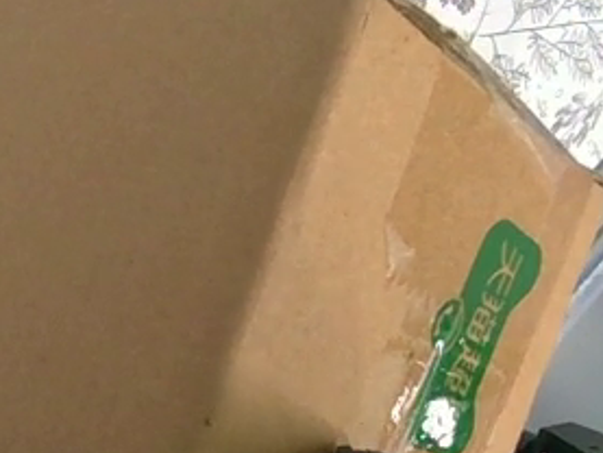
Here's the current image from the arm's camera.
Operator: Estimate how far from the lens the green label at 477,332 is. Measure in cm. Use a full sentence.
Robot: Relative to the camera, the green label at 477,332 sits at a depth of 17.4 centimetres.
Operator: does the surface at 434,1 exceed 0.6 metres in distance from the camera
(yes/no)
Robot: no
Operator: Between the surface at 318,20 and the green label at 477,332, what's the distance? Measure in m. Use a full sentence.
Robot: The direct distance between the surface at 318,20 and the green label at 477,332 works out to 0.066 metres.
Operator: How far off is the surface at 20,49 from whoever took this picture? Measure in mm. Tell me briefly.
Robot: The surface at 20,49 is at a depth of 177 millimetres.
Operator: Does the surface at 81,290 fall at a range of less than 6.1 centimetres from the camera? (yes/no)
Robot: no
